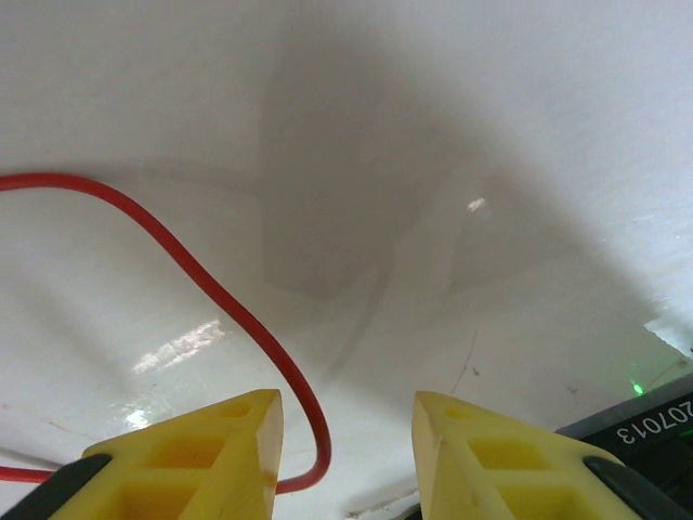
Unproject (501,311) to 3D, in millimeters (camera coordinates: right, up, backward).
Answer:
(42, -14, -113)

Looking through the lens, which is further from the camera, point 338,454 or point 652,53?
point 338,454

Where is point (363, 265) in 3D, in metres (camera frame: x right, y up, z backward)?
(0.005, -0.001, -0.105)

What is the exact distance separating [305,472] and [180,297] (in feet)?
0.22

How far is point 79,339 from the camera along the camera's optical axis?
0.348ft

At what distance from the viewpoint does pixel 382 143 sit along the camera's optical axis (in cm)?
9.4

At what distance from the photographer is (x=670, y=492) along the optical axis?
12.3 cm

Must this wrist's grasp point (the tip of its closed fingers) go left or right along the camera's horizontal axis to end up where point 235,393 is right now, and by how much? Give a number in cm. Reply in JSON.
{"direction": "left", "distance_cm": 3.1}

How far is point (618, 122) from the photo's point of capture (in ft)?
0.32

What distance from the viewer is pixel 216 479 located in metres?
0.06

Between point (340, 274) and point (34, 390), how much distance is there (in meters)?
0.09

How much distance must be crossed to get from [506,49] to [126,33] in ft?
0.25

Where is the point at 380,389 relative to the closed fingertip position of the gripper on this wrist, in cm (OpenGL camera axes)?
(0.9, -0.3, -2.5)

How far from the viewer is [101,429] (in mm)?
117

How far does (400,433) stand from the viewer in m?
0.13

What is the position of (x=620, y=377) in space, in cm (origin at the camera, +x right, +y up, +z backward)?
(8.2, -3.5, -12.5)

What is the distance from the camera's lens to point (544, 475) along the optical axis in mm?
60

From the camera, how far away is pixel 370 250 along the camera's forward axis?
0.10 metres

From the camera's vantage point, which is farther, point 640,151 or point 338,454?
point 338,454

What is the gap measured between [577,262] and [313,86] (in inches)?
3.11

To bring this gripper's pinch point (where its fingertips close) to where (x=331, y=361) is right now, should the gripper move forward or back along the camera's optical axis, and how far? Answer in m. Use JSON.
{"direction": "forward", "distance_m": 0.021}

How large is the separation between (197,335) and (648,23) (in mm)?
125

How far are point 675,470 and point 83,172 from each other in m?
0.18

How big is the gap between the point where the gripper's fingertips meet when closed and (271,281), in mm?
36

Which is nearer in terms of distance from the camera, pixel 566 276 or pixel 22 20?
pixel 22 20
